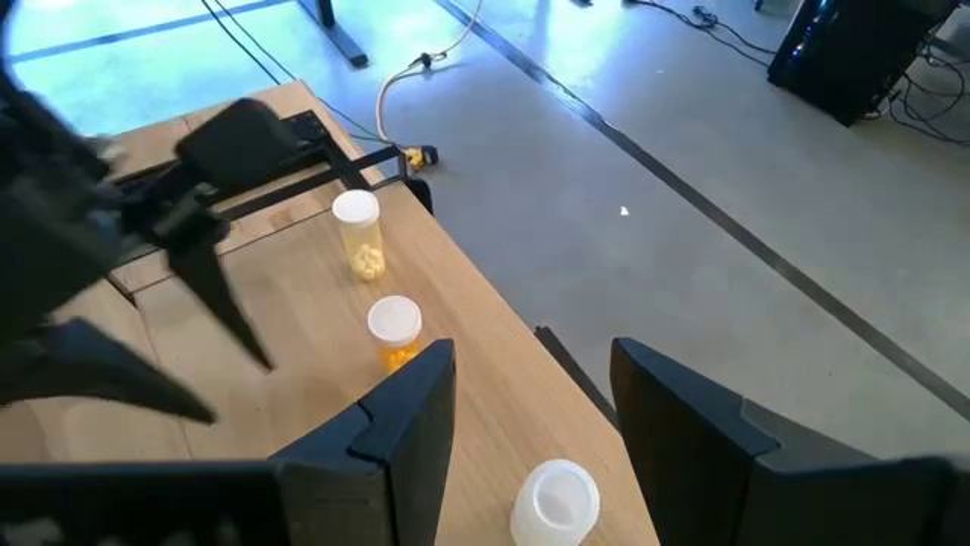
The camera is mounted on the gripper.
Operator: gripper to the orange bottle at <396, 328>: go left or go right?
Robot: Left for the orange bottle at <396, 328>.
Operator: Which one's nearer to the gripper jaws — the white bottle at <560, 502> or the pale yellow bottle at <359, 229>?
Robot: Pretty sure it's the white bottle.
Operator: How far forward is the orange bottle at <396, 328>, measured from the fingertips along where the gripper points in millimetres?
Robot: 145 millimeters.
